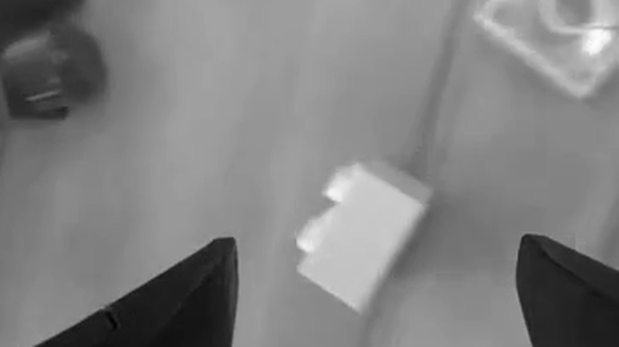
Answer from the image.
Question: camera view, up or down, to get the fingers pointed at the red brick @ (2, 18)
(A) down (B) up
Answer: (B)

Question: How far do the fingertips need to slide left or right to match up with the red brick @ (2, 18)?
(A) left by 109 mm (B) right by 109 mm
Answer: (A)

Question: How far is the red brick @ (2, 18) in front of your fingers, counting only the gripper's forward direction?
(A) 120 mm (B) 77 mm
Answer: (B)

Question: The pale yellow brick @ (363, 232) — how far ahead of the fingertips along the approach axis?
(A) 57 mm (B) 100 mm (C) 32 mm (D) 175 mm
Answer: (C)

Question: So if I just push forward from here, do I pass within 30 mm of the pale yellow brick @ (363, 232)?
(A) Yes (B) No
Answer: (A)

